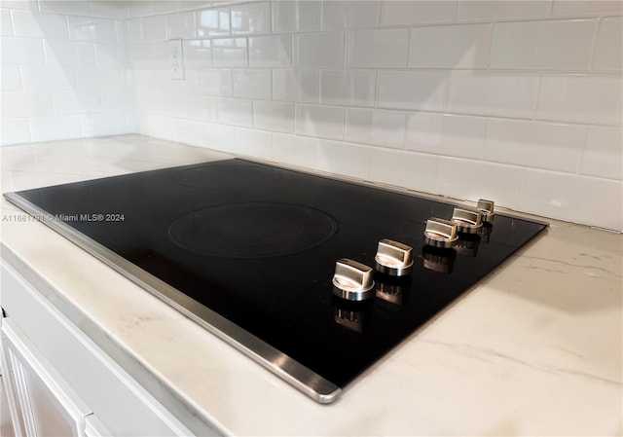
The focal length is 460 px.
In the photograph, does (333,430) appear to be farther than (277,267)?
No

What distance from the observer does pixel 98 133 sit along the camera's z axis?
165cm

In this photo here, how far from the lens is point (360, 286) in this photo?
49cm

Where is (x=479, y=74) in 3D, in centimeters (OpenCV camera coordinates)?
(30, -25, 82)

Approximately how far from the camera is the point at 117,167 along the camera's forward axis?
3.90ft

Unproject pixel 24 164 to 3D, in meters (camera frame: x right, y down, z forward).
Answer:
(-0.74, -0.14, 1.20)

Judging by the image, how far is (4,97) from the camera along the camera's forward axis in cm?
142

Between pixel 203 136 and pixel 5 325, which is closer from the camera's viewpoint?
pixel 5 325

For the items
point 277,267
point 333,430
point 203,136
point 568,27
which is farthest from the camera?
point 203,136

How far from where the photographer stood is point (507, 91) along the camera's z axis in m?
0.80

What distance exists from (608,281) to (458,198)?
1.16 ft

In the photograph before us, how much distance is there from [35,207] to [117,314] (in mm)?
438

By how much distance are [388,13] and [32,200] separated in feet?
2.50

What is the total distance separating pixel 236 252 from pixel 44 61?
1.23m

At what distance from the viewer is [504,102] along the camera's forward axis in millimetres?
804

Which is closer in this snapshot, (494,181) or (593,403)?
(593,403)

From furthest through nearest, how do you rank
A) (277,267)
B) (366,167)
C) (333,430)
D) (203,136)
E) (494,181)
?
(203,136) → (366,167) → (494,181) → (277,267) → (333,430)

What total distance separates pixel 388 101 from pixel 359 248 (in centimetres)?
42

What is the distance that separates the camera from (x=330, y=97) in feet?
3.46

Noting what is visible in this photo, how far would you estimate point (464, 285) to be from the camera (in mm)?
545

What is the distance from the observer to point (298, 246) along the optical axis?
66 cm

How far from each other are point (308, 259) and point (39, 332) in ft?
1.33

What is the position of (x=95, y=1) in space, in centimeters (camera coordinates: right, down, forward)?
(-71, -71, 153)
